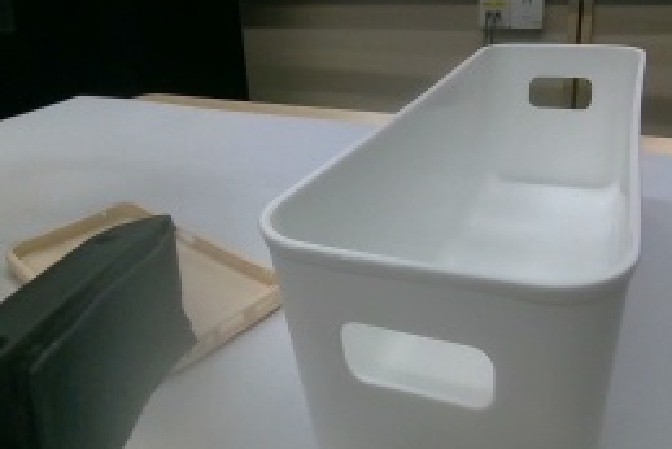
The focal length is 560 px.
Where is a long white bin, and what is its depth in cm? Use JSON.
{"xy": [452, 242], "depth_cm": 32.4}
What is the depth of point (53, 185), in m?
0.441
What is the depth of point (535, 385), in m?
0.137
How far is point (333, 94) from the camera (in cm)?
179.8
